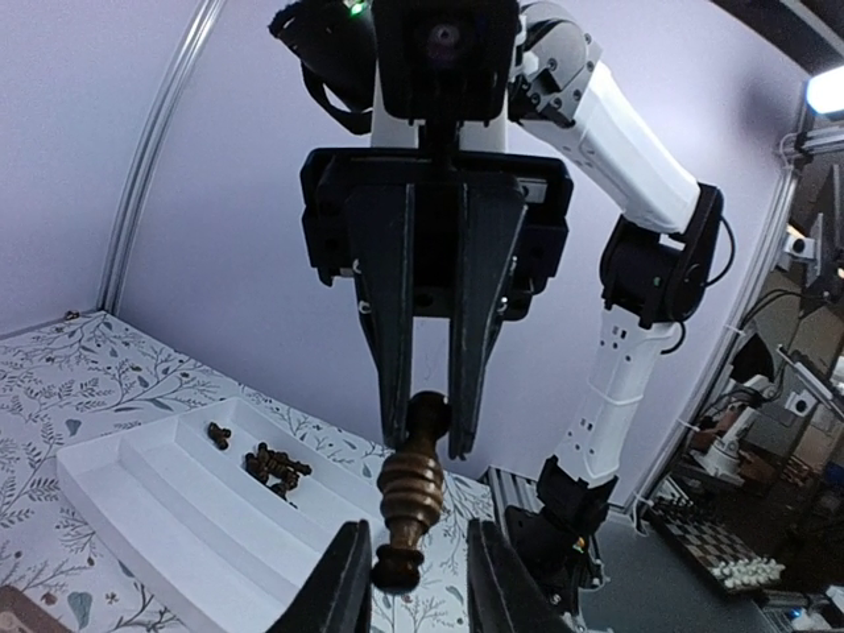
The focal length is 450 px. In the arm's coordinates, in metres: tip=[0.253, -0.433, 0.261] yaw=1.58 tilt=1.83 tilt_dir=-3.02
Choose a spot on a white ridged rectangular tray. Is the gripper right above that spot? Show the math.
White ridged rectangular tray: at (220, 550)
Where the gripper would land: (420, 538)
Gap right in the image ≈ -0.084 m
Gap up in the image ≈ 0.203 m (as if seen from straight overhead; perspective puts the point's pixel below the landing spot)
Image right, in the arm's axes = (cos(yaw), sin(yaw)) = (cos(1.58), sin(1.58)) = (-0.009, 1.000)
Image up, in the arm's axes = (-sin(yaw), cos(yaw)) = (-1.000, -0.009)
Move = gap right × image right + gap up × image up = -0.084 × (-0.009, 1.000) + 0.203 × (-1.000, -0.009) = (-0.202, -0.086) m
Target = tip + move = (0.253, -0.433) + (-0.202, -0.086) = (0.051, -0.519) m
Length of the move = √((-0.202)² + (-0.086)²) = 0.220 m
Lined up (within 0.02 m)? 0.220 ≥ 0.02, so no
